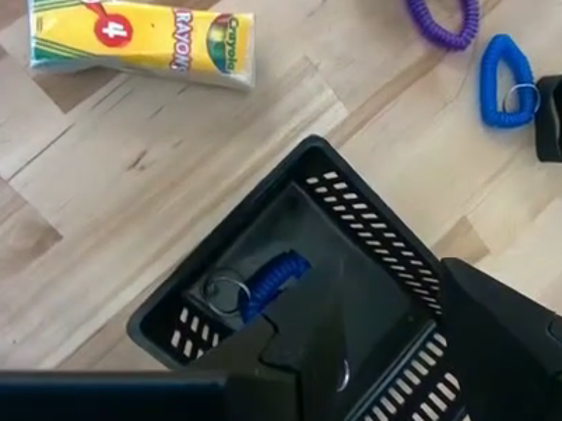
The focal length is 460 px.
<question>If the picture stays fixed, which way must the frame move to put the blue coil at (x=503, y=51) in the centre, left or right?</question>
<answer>Right</answer>
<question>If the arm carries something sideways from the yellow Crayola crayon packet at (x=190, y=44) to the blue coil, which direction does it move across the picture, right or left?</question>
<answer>Right</answer>
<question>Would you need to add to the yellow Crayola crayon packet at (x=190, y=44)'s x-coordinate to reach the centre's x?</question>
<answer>Yes</answer>
